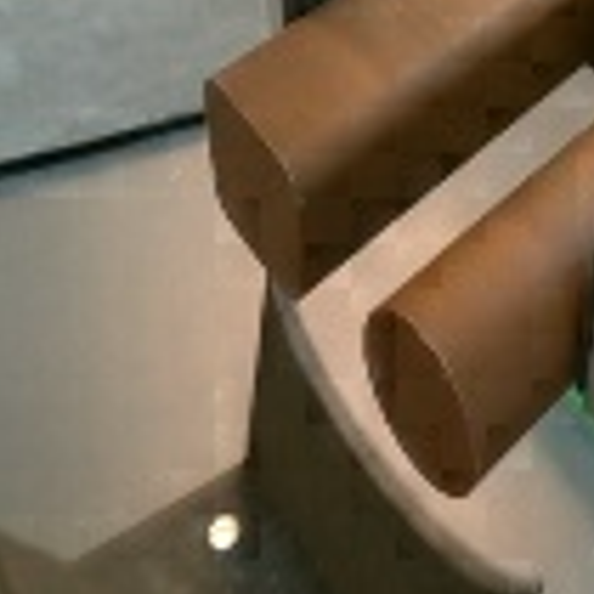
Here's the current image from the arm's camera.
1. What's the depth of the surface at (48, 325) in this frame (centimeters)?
Roughly 37.6 cm.
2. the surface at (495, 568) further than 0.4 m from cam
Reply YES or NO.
NO
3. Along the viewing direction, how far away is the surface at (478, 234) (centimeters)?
Looks like 13.2 cm.
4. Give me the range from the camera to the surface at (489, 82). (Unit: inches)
Looks like 6.1 in.
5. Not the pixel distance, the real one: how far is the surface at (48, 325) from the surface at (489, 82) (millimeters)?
roughly 261 mm
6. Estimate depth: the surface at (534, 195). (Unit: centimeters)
Around 13.4 cm.
